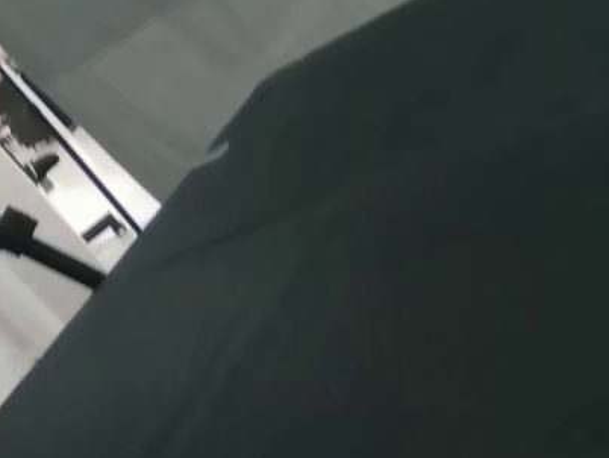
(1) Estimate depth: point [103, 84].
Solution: 232.9 cm.
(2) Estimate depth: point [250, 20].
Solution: 190.0 cm.
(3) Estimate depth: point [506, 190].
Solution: 47.9 cm.
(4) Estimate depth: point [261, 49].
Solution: 195.2 cm.
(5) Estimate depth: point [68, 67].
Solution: 234.2 cm.
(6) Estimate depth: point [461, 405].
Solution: 36.5 cm.
